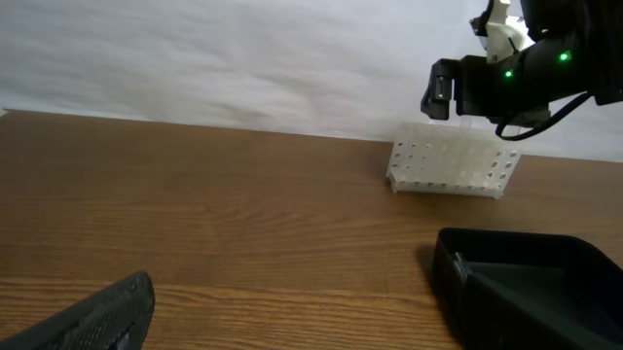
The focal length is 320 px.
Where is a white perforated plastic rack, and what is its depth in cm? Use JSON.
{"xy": [453, 166], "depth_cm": 47.0}
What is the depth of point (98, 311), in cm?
7.3
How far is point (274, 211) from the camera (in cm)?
41.3
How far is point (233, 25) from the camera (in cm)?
53.9
